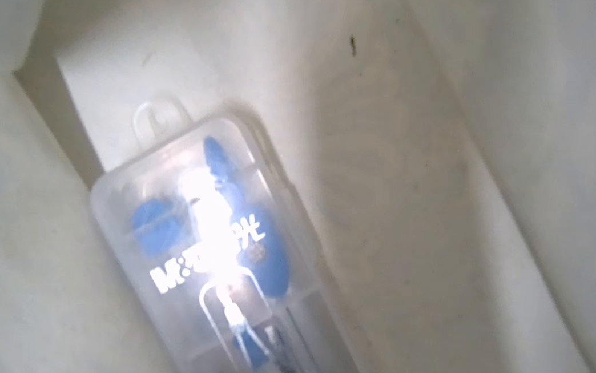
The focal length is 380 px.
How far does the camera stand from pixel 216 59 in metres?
0.11

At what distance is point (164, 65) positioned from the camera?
104 millimetres

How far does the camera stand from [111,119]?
9.9 cm

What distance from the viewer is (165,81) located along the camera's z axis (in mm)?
105

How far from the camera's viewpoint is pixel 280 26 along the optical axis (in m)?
0.12

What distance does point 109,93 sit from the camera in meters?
0.10

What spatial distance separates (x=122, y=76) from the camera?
0.10m
